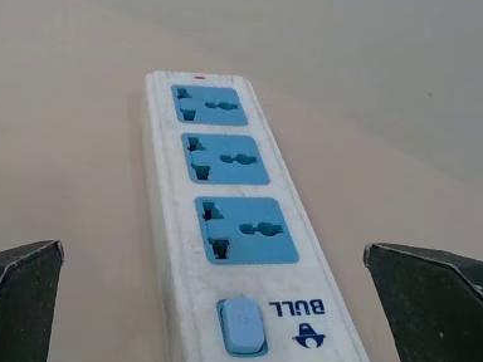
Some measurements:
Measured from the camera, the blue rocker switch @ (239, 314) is 149 mm away.
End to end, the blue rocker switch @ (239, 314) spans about 18 mm.
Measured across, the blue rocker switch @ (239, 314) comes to 12 mm.
